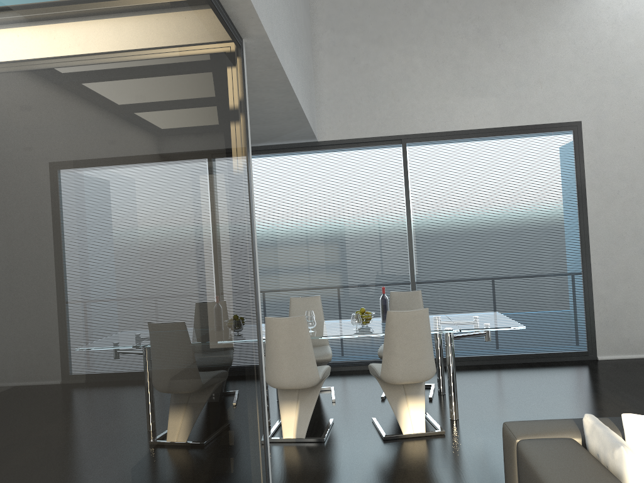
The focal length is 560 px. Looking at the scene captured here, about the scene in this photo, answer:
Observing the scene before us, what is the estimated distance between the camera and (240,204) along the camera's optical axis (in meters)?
2.94

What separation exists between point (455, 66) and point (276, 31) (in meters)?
3.43

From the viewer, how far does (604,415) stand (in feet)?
14.4

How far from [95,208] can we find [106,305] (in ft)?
0.78

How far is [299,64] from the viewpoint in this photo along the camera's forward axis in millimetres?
4900

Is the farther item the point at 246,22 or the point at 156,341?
the point at 246,22

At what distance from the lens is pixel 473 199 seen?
6.41m

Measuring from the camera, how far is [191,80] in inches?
86.7

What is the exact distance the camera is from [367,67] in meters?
6.51

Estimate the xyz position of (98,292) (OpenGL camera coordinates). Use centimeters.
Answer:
(-54, -12, -134)

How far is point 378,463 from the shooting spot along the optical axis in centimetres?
372

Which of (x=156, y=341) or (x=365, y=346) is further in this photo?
(x=365, y=346)

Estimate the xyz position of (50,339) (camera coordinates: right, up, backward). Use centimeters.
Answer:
(-55, -20, -113)

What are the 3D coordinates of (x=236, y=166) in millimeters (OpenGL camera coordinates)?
(-444, 386, -2888)

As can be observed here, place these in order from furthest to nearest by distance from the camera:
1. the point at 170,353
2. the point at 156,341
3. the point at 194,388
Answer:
1. the point at 194,388
2. the point at 170,353
3. the point at 156,341

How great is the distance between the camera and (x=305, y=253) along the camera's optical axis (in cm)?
656

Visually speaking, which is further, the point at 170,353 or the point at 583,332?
the point at 583,332

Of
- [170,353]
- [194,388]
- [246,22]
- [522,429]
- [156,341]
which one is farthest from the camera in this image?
[246,22]

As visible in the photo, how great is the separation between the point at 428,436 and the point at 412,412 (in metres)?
0.20

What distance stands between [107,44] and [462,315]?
439 cm

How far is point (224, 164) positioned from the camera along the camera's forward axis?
8.66ft

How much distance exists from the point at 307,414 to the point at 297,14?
11.5 ft

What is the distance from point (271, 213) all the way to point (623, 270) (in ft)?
13.3
